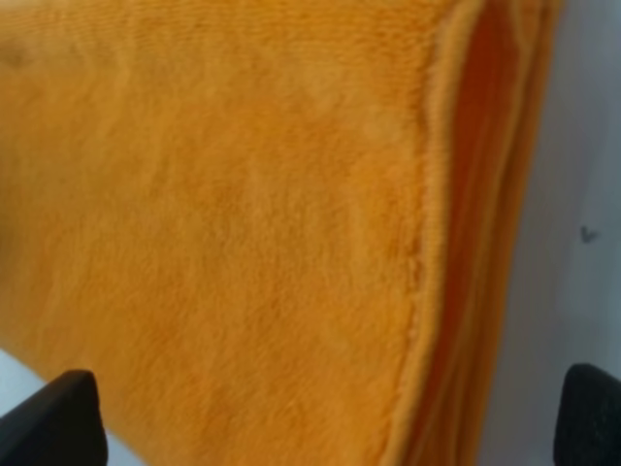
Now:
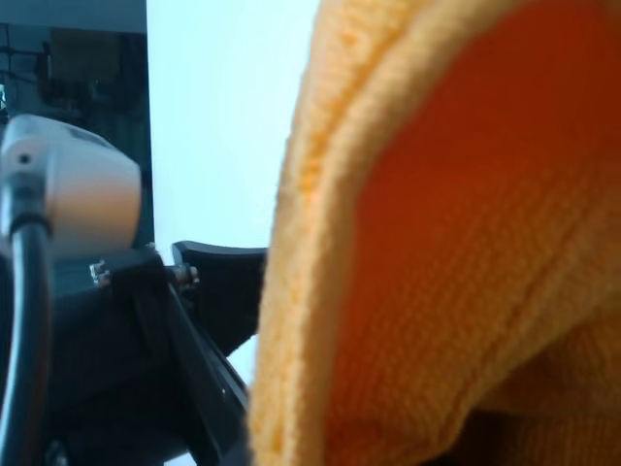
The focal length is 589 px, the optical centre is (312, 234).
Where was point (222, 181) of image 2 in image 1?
out of view
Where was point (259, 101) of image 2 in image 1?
out of view
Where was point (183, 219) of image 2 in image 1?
out of view
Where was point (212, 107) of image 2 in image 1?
out of view
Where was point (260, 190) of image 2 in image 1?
out of view
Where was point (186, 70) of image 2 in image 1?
out of view
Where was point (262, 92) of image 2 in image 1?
out of view
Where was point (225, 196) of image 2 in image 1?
out of view
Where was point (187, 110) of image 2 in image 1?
out of view
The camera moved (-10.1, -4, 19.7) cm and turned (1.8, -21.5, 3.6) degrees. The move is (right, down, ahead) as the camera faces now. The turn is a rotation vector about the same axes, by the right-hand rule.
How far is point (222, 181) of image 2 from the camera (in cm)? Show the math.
Match in image 1: out of view, so can't triangulate
Depth by eye ≈ 37.1 cm
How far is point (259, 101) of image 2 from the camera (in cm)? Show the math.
Match in image 1: out of view, so can't triangulate
Depth by eye ≈ 31.3 cm
